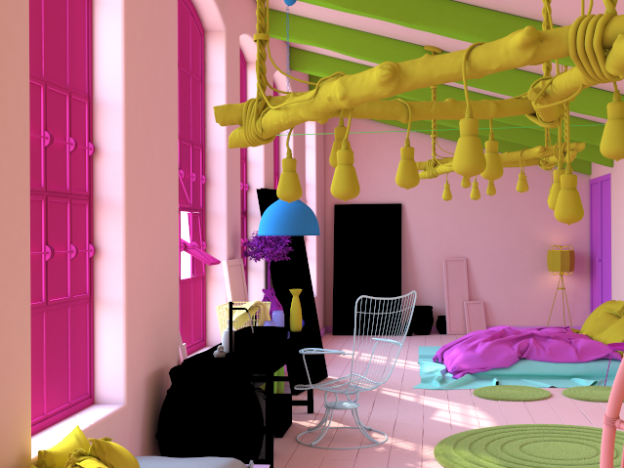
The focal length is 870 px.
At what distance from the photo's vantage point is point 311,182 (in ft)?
45.5

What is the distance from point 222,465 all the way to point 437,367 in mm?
6615

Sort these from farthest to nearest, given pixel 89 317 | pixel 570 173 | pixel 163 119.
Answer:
pixel 163 119 > pixel 89 317 > pixel 570 173

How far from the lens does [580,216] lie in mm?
2947

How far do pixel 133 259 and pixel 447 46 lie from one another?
15.3 feet

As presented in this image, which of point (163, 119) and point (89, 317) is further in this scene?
point (163, 119)

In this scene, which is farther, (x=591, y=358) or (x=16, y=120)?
(x=591, y=358)

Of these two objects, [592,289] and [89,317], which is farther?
[592,289]

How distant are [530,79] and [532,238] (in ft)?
19.6

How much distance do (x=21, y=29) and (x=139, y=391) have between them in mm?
2416

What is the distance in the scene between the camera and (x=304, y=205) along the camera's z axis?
7.14 meters

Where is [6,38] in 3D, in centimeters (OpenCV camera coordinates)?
(-130, -83, 376)

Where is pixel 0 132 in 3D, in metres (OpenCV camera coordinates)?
(-1.30, -0.43, 3.71)

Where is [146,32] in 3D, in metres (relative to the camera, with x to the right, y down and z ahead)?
(-1.05, -1.28, 5.59)

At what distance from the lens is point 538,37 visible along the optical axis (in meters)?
2.42

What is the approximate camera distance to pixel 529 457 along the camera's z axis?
6279mm

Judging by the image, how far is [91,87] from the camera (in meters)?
5.20

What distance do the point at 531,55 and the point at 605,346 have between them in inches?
328

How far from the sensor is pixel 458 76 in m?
2.62

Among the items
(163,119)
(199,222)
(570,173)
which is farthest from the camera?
(199,222)

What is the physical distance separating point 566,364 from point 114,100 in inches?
262

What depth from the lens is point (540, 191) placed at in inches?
567

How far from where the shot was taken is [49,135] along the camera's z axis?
4587mm
